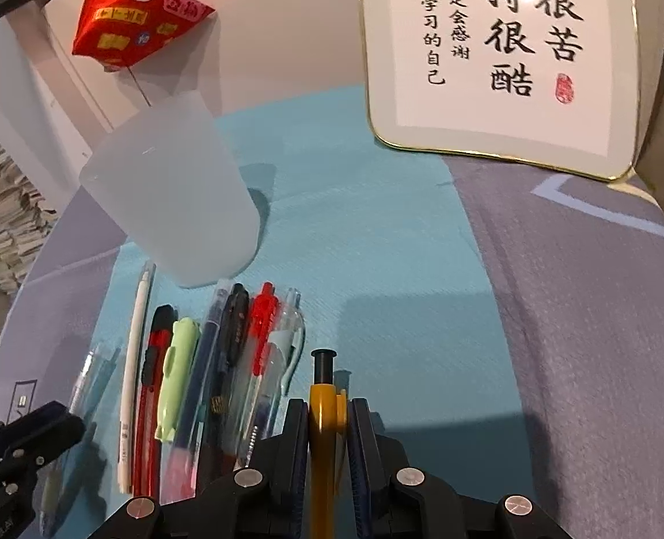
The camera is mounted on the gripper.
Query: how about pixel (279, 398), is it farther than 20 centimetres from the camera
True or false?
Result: false
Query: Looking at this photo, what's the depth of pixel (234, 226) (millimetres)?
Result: 190 millimetres
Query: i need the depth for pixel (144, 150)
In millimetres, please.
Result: 131 millimetres
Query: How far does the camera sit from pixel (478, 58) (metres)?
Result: 0.19 metres
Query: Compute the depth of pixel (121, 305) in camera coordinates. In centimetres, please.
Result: 22 centimetres
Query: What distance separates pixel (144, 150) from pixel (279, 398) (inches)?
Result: 5 inches
